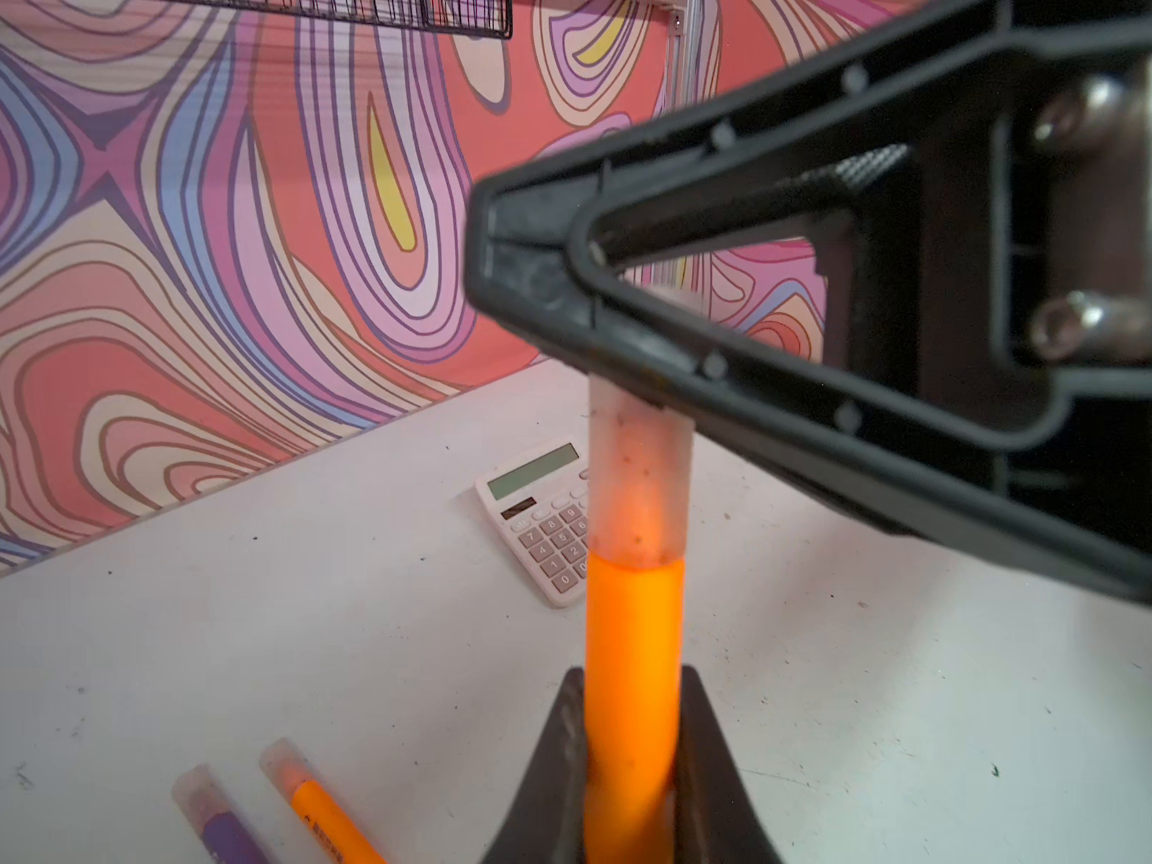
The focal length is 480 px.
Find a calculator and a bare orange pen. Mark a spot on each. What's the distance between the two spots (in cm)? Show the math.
Calculator: at (531, 493), depth ≈ 45.9 cm
Bare orange pen: at (646, 649), depth ≈ 7.3 cm
Offset in the image plane ≈ 9.7 cm
Depth offset = 45.9 - 7.3 = 38.6 cm
Total distance = sqrt(offset in the image plane^2 + depth offset^2) = sqrt(9.7^2 + 38.6^2) = 39.8 cm
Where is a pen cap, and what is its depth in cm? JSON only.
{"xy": [199, 799], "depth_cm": 27.6}
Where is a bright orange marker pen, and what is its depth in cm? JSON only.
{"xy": [286, 769], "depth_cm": 28.8}
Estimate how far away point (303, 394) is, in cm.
55.1
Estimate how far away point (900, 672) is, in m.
0.36
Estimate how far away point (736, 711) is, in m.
0.33
